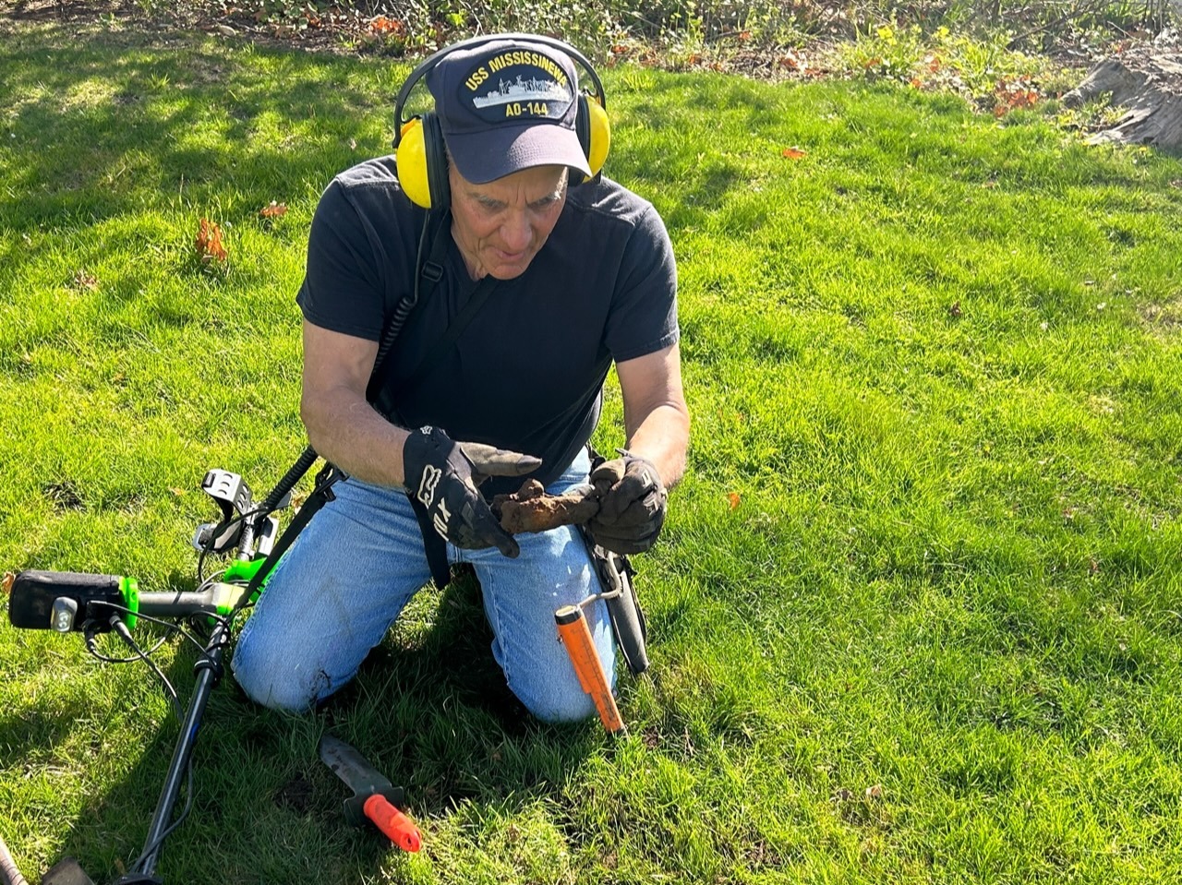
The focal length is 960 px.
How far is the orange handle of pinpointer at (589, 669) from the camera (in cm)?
271.3
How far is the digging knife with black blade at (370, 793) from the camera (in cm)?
254.9
